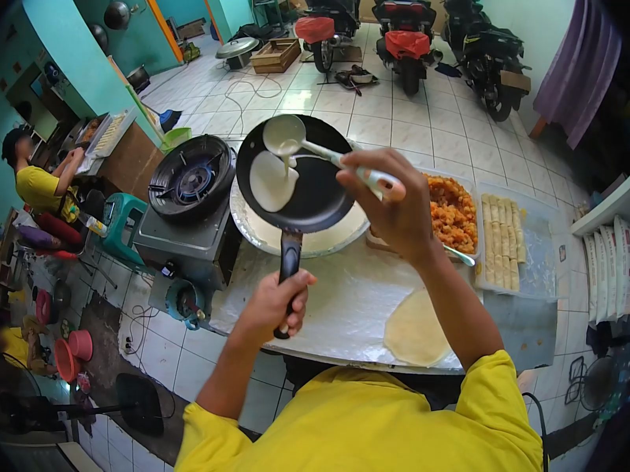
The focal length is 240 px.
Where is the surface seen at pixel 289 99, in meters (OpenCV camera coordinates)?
(-0.462, -2.596, 4.048)

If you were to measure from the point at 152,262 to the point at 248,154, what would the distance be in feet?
1.33

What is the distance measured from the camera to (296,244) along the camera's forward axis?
37.0cm

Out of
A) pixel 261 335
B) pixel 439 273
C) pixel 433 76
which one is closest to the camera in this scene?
pixel 439 273

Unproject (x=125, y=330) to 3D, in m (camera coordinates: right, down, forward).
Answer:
(-1.270, 0.638, 1.158)

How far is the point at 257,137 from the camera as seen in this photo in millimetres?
379

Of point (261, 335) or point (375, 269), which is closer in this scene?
point (261, 335)

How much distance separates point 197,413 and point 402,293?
0.46 m

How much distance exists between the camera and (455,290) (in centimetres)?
25.2

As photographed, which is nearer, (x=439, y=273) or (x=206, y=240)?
(x=439, y=273)

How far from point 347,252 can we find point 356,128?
53.54 inches

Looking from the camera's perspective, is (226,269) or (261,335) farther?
(226,269)

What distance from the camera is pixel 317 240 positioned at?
48.1cm

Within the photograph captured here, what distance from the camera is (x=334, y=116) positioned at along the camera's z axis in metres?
1.68

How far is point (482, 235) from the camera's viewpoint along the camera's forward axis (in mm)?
449

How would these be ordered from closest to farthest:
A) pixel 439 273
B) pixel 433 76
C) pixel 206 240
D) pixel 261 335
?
pixel 439 273 < pixel 261 335 < pixel 206 240 < pixel 433 76

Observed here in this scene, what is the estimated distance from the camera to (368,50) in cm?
221.4

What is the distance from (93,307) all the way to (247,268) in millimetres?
1868

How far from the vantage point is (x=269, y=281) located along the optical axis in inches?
13.01

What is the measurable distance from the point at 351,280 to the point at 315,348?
0.544 feet

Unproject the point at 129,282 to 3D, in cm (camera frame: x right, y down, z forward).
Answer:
(-132.3, 33.4, 133.9)

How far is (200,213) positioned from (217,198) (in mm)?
49

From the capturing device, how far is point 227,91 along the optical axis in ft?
6.60
